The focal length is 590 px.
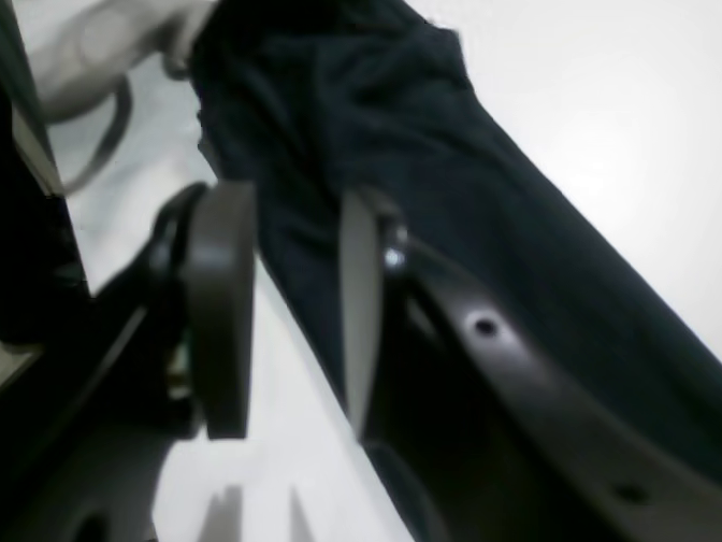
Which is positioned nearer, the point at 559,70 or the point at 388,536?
the point at 388,536

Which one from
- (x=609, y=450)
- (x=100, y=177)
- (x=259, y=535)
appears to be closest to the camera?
(x=609, y=450)

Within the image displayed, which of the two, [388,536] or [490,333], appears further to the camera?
[388,536]

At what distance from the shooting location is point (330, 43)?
12.55 inches

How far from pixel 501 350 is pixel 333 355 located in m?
0.174

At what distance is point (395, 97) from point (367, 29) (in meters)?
0.051

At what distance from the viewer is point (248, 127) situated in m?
0.300

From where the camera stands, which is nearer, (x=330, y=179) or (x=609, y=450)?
(x=609, y=450)

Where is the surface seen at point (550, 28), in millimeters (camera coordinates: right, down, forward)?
(104, -135, 344)

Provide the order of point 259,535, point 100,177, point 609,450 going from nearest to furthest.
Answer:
1. point 609,450
2. point 259,535
3. point 100,177

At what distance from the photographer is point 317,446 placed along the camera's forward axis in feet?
0.752

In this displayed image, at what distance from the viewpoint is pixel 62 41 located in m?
0.355

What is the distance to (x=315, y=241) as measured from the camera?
0.267 metres

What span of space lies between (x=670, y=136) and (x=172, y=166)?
0.244m

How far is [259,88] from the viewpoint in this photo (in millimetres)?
302

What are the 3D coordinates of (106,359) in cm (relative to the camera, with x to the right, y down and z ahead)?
(-3.1, 1.1, 6.9)

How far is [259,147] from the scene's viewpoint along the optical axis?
0.293m

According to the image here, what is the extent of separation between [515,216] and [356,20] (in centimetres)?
15.0

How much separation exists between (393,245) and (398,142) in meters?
0.214

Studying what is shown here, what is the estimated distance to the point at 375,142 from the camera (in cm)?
29.5

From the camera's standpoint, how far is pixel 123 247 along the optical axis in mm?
274

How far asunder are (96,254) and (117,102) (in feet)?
0.341

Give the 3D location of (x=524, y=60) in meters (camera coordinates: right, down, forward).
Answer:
(0.087, -0.113, 0.331)
